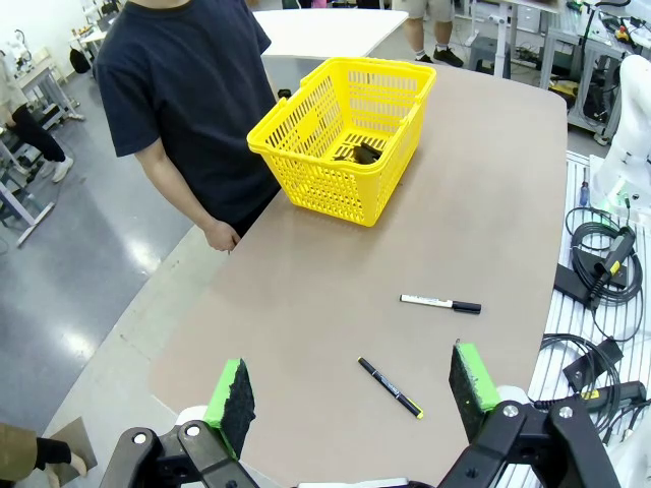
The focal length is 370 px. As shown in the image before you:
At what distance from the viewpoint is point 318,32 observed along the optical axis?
54.15 inches

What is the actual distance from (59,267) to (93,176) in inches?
37.12

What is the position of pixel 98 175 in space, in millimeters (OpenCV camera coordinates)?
(-1911, -611, 2666)

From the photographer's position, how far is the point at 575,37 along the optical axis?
1533mm

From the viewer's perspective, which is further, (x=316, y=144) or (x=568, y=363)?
(x=316, y=144)

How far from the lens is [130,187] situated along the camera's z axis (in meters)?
2.468

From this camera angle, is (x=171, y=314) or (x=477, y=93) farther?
(x=171, y=314)

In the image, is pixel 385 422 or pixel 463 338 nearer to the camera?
pixel 385 422

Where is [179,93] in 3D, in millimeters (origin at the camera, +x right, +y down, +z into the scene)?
(-300, -320, 677)

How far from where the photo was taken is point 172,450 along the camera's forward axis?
8.7 centimetres

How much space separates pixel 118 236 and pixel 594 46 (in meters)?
3.219

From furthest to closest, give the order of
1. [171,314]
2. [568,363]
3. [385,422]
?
[171,314], [568,363], [385,422]

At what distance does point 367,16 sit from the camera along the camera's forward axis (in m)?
1.433

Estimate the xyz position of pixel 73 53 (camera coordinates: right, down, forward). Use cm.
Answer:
(-354.3, -274.9, 381.3)

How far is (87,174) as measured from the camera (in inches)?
107.03

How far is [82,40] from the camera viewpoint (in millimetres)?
3614

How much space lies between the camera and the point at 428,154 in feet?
2.641

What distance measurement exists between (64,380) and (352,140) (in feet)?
6.456

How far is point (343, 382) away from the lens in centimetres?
54.0

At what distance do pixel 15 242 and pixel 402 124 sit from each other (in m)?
3.368

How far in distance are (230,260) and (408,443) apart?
1.533 feet

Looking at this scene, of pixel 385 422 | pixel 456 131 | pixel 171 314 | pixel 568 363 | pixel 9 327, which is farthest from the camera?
pixel 9 327

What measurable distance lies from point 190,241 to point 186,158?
1.277 m
